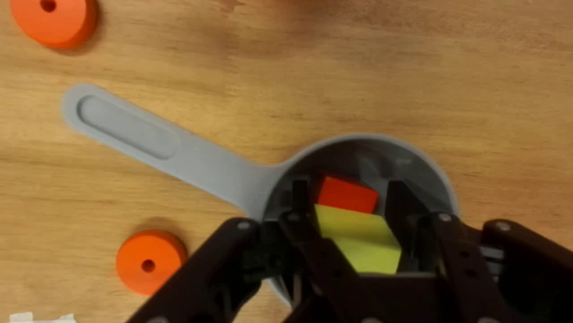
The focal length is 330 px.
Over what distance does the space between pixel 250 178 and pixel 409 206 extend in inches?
3.43

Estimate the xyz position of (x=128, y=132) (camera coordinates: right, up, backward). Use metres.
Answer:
(-0.088, 0.017, -0.180)

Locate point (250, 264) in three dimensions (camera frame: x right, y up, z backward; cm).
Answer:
(-1.3, -3.5, -11.4)

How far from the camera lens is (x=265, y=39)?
0.179 m

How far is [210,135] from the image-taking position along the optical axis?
0.184 m

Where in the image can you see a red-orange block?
[348, 194]

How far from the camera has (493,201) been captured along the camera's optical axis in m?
0.202

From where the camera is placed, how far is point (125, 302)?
19.4 cm

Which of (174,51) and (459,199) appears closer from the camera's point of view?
(174,51)

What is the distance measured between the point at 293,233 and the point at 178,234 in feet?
0.335

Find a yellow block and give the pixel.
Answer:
(363,240)

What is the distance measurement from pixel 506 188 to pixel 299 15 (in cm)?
16.2

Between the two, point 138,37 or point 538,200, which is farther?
point 538,200

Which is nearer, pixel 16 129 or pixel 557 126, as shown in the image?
pixel 16 129

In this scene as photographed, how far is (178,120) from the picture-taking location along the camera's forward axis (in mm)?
182

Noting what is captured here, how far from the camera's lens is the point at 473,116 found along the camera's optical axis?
19.4cm

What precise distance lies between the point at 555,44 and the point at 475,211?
0.353 feet

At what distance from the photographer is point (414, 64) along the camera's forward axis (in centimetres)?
18.7

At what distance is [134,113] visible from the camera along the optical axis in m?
0.179
